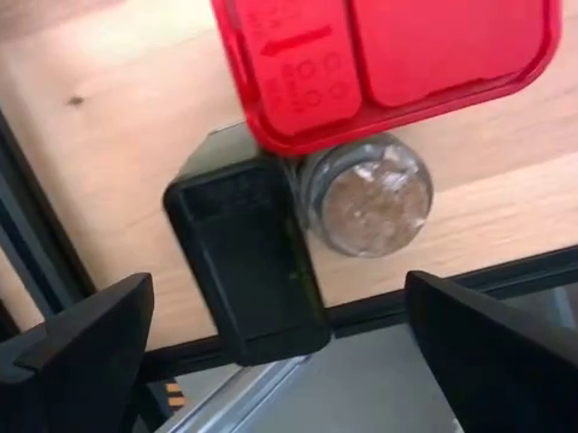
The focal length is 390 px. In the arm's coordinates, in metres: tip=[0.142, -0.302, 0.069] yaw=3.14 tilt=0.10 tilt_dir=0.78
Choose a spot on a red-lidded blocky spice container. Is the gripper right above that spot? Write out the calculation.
Red-lidded blocky spice container: at (387, 60)
Spot straight below the gripper: (275, 288)
Gap right in the image ≈ 0.022 m
Gap up in the image ≈ 0.059 m
Image right, in the arm's axes = (cos(yaw), sin(yaw)) = (cos(3.14), sin(3.14)) = (-1.000, 0.002)
Image up, in the arm's axes = (-sin(yaw), cos(yaw)) = (-0.002, -1.000)
Move = gap right · image right + gap up · image up = 0.022 · (-1.000, 0.002) + 0.059 · (-0.002, -1.000) = (-0.022, -0.059) m
Goal = tip + move = (0.142, -0.302) + (-0.022, -0.059) = (0.120, -0.361) m
Length of the move = √((-0.022)² + (-0.059)²) = 0.063 m
Lined up (within 0.02 m)? 0.063 ≥ 0.02, so no
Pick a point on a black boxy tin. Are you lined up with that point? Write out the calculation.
Black boxy tin: at (246, 259)
Spot straight below the gripper: (275, 288)
Gap right in the image ≈ -0.008 m
Gap up in the image ≈ 0.009 m
Image right, in the arm's axes = (cos(yaw), sin(yaw)) = (cos(3.14), sin(3.14)) = (-1.000, 0.002)
Image up, in the arm's axes = (-sin(yaw), cos(yaw)) = (-0.002, -1.000)
Move = gap right · image right + gap up · image up = -0.008 · (-1.000, 0.002) + 0.009 · (-0.002, -1.000) = (0.008, -0.009) m
Goal = tip + move = (0.142, -0.302) + (0.008, -0.009) = (0.150, -0.311) m
Length of the move = √(0.008² + (-0.009)²) = 0.012 m
Lined up (within 0.02 m)? 0.012 < 0.02, so yes
